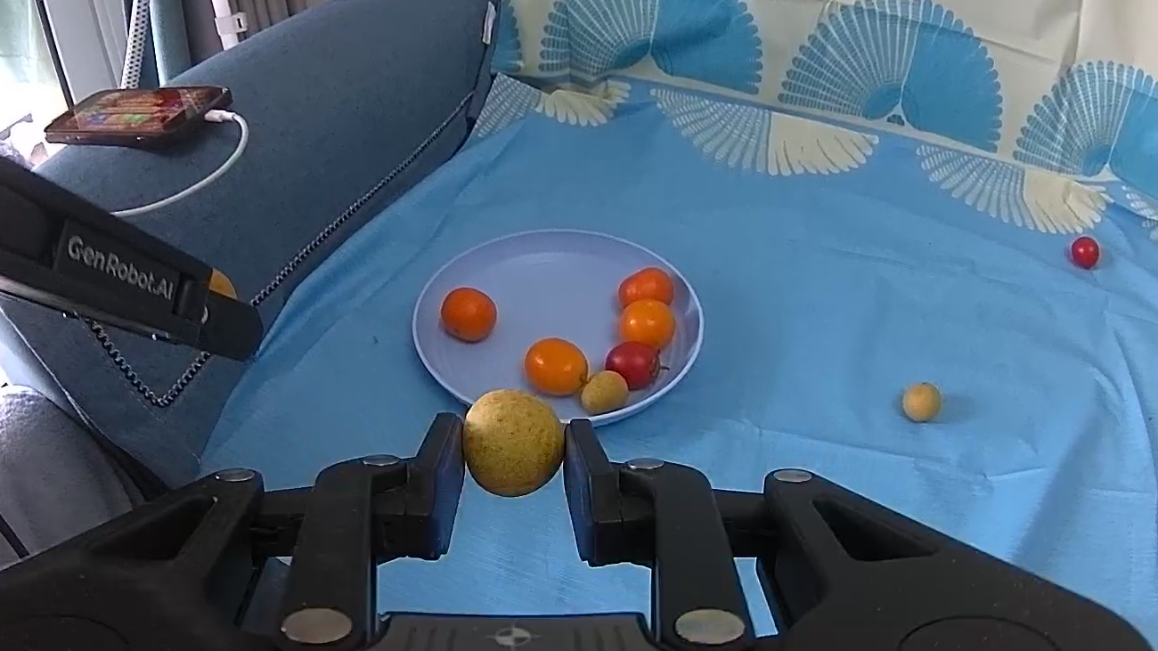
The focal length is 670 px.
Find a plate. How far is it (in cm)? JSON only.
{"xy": [549, 280], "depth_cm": 49.3}
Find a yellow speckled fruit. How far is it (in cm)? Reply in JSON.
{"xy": [509, 428], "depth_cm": 12.8}
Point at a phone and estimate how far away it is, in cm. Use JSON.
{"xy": [143, 119], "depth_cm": 40.5}
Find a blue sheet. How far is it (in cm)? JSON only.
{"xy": [1058, 345], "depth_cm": 39.1}
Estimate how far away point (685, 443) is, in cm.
37.6
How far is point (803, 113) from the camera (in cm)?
67.6
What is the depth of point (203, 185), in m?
0.364
